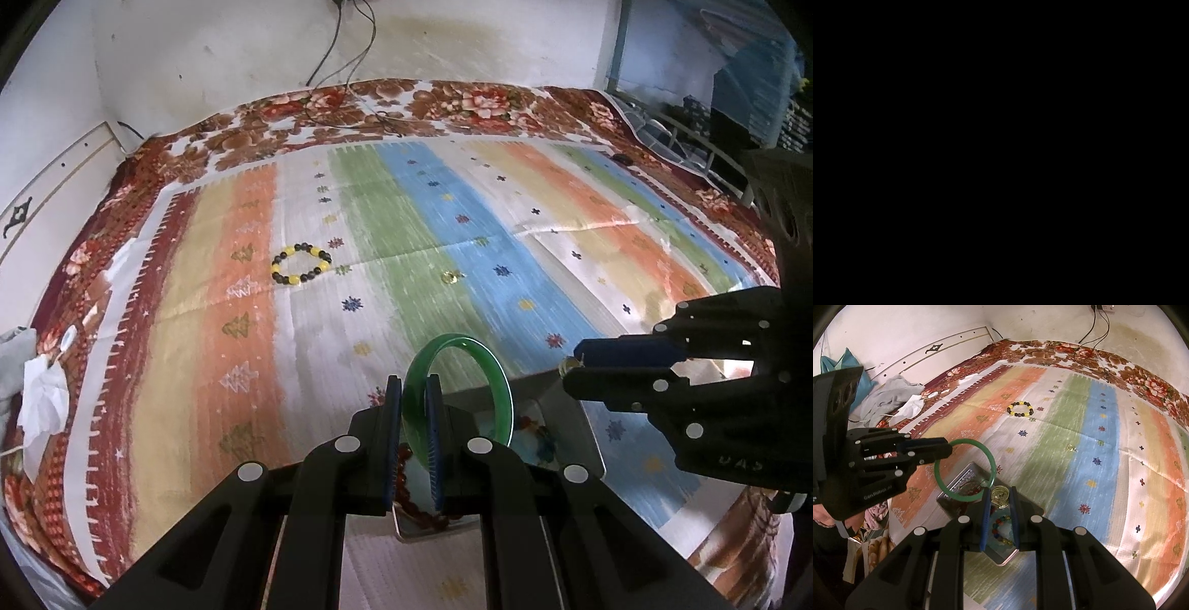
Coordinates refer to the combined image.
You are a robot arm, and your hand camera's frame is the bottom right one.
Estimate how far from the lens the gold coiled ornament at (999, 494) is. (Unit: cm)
12.5 cm, roughly.
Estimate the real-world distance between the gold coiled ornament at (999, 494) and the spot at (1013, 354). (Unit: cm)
It's about 96.4 cm.
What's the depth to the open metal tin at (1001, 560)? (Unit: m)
0.140 m or so.
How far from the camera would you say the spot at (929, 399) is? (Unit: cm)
Close to 55.2 cm.
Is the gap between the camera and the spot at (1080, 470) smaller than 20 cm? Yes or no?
No.
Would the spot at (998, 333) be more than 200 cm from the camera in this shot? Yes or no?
No.
